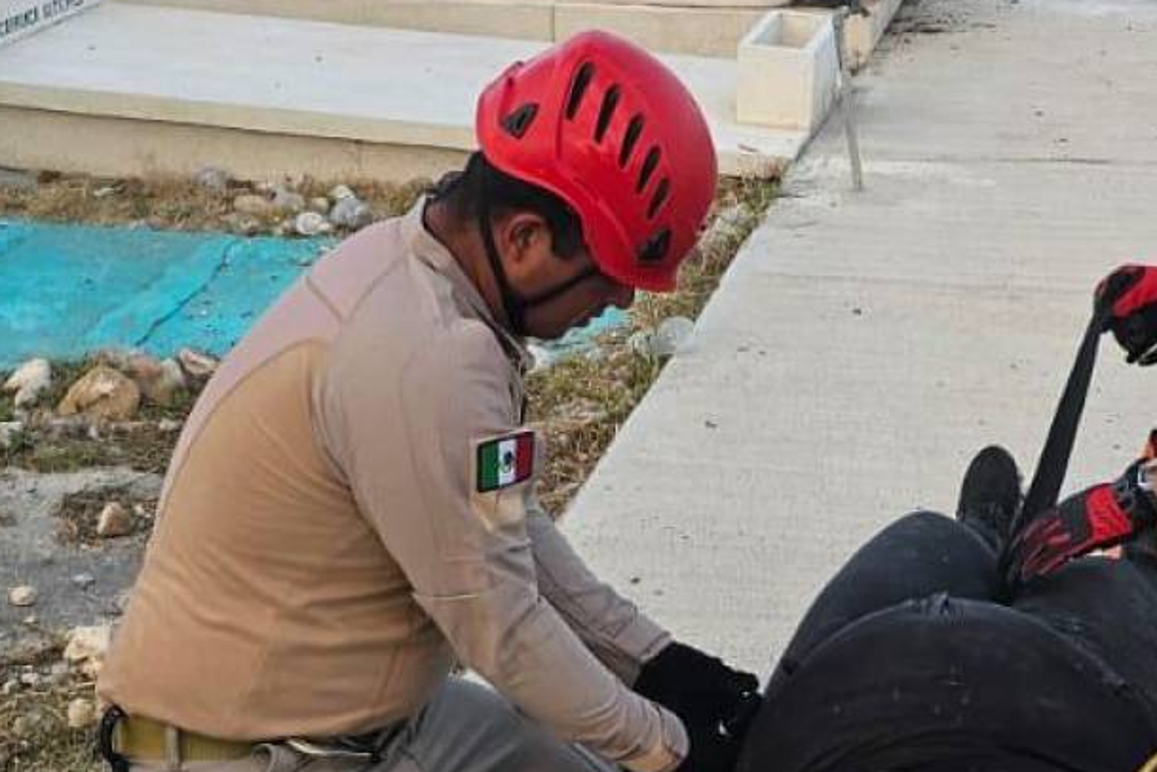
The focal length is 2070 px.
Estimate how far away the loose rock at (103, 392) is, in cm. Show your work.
Edge pixels: (58, 402), (141, 402)
Real size ~ 23.6 cm
Apparent size = 141 - 58 = 83 px
Distance = focal length * real size / apparent size = 2070 * 23.6 / 83 = 588.6 cm
